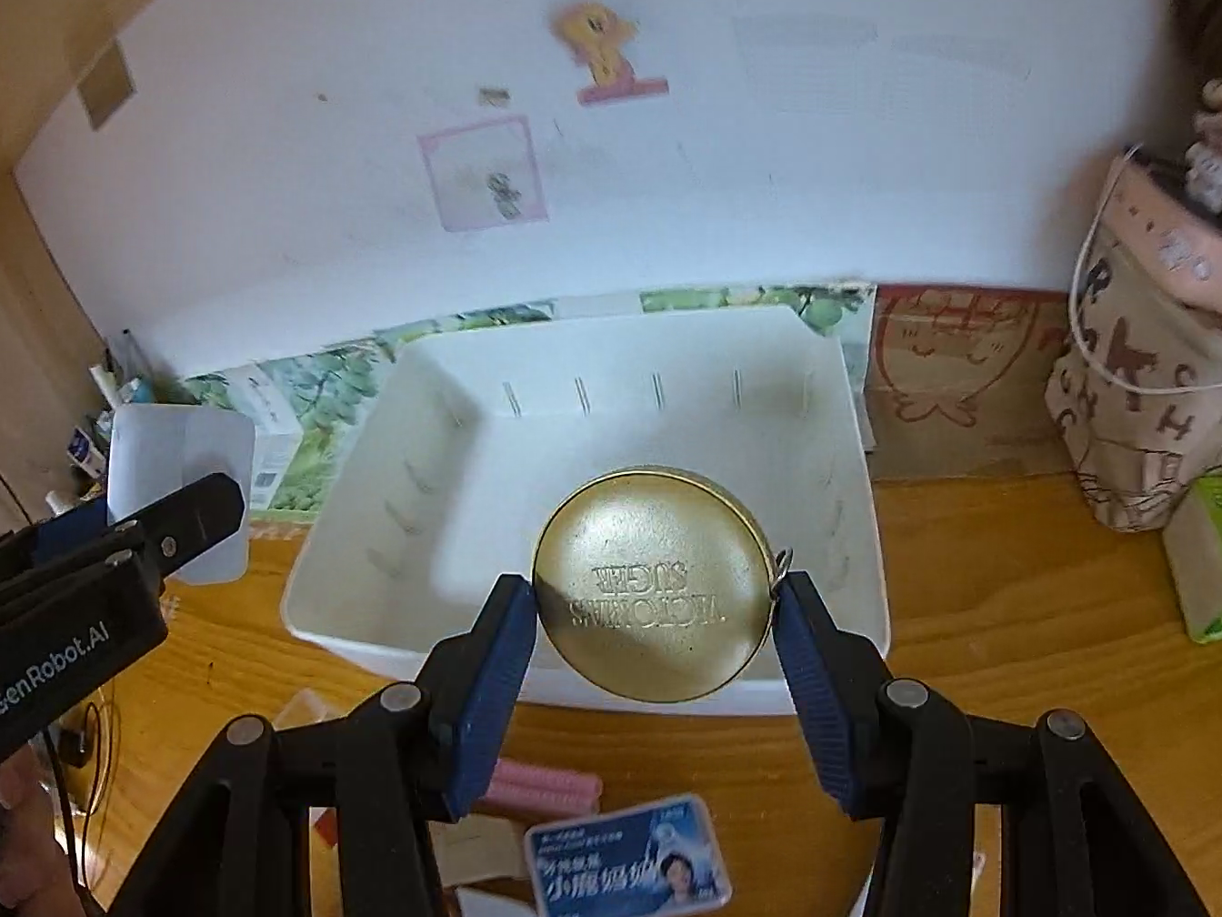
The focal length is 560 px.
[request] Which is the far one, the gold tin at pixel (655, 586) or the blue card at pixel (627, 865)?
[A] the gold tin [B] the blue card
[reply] [B] the blue card
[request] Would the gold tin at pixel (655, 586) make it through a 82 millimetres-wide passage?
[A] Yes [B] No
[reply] [A] Yes
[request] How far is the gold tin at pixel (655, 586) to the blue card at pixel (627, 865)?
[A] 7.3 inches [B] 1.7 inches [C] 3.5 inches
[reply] [A] 7.3 inches
